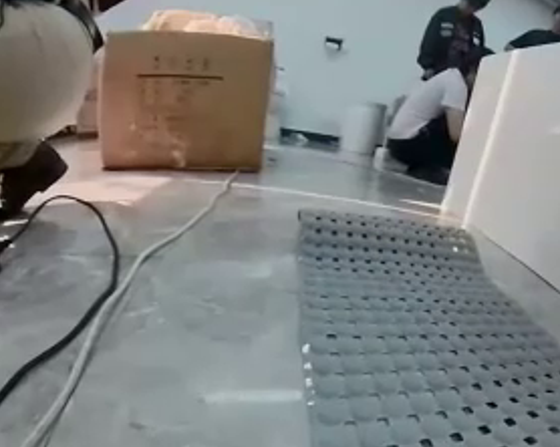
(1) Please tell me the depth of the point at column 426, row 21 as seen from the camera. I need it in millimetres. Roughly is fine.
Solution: That's 2975 mm.
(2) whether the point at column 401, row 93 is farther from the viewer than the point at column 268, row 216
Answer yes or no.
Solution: yes
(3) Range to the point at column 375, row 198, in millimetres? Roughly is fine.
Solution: Somewhere near 1012 mm.
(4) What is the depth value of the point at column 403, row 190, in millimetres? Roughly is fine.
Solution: Approximately 1260 mm.
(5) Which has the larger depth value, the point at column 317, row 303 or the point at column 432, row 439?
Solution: It's the point at column 317, row 303.
